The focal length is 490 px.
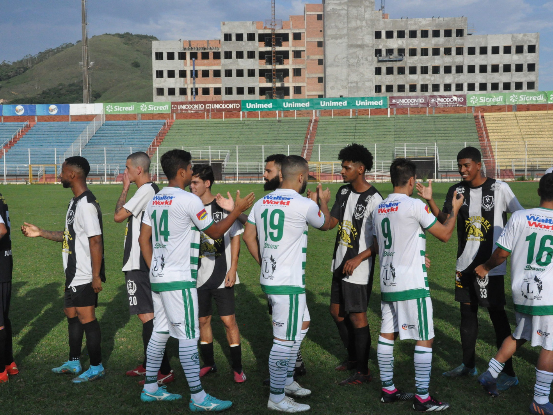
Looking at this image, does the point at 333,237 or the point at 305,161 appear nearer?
the point at 305,161

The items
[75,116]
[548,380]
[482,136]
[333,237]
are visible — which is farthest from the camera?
[75,116]

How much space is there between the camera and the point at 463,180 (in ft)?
16.7

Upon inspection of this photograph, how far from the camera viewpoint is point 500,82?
70.8 metres

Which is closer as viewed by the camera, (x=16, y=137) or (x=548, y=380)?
(x=548, y=380)

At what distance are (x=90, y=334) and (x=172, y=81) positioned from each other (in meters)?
72.6

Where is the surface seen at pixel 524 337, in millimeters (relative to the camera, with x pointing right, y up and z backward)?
(2117, -1113, -4149)

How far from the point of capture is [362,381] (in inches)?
186

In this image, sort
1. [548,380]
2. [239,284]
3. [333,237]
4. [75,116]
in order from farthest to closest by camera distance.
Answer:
[75,116] > [333,237] > [239,284] > [548,380]

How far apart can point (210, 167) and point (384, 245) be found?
1990 millimetres

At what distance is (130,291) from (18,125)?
179ft

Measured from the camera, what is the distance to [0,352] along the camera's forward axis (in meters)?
4.75

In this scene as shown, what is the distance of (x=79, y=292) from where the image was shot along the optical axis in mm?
4831

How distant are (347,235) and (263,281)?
1.10 m

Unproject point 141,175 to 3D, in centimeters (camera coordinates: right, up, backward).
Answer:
(-142, 34, -513)

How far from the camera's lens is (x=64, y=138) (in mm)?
49018

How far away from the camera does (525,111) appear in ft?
155

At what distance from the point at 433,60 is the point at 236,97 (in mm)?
29382

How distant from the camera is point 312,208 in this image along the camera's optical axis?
4073 millimetres

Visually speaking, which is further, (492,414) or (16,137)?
(16,137)

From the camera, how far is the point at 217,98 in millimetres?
73610

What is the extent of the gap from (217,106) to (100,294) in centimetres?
4574

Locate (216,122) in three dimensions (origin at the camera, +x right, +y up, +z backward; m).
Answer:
(-6.40, 9.04, -51.57)
